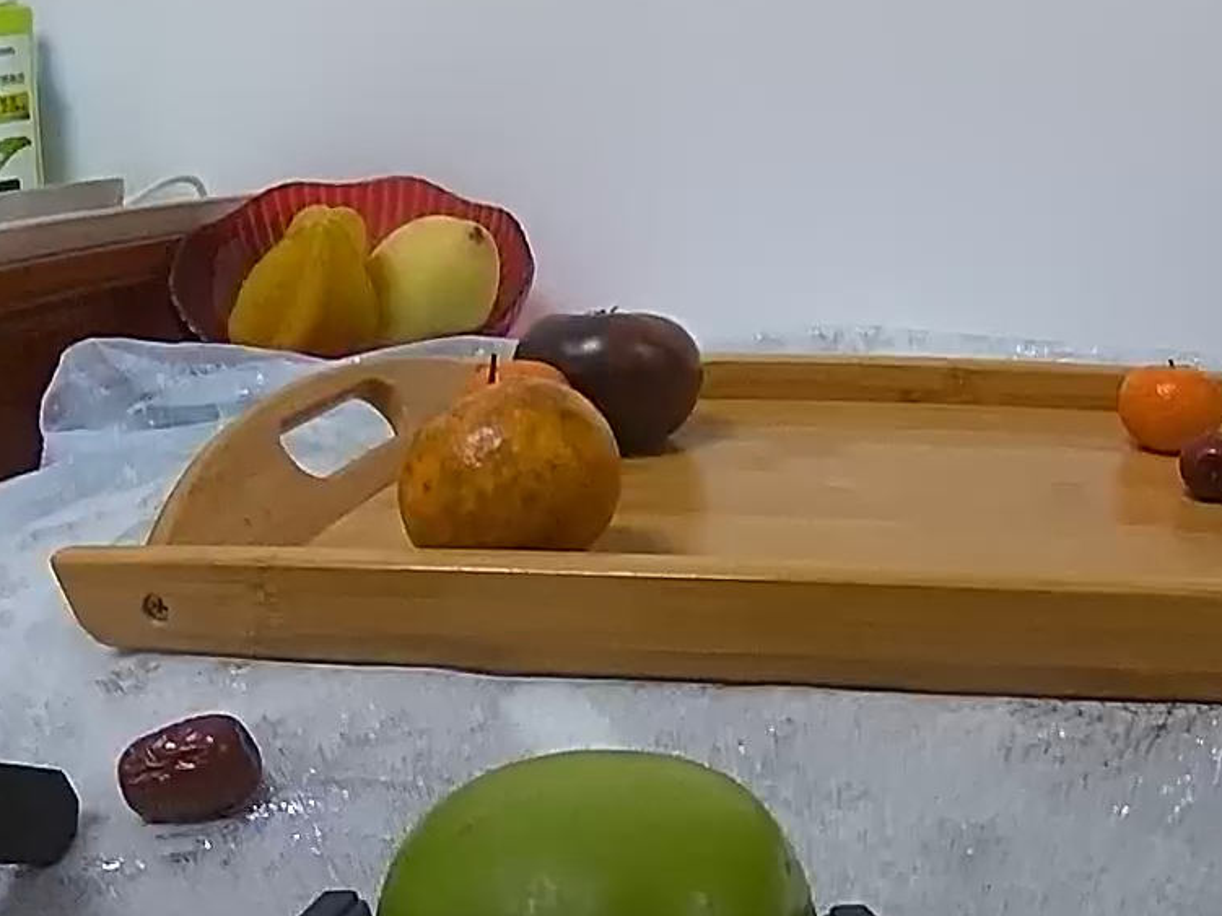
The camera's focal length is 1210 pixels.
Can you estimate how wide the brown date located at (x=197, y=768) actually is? 2.0 centimeters
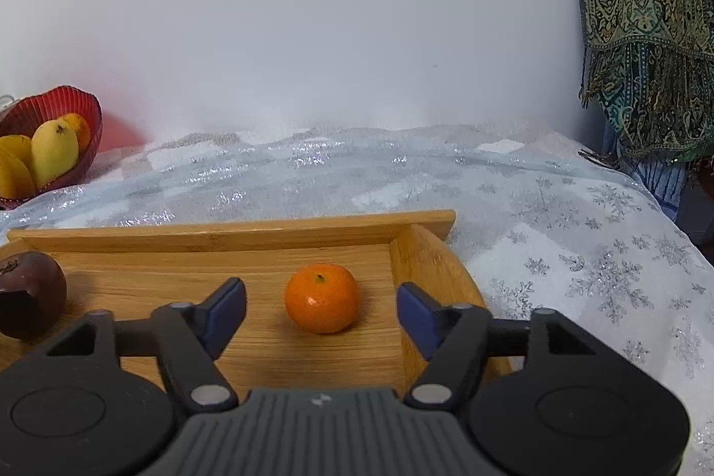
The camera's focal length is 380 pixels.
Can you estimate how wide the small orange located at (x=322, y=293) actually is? 3.6 centimeters
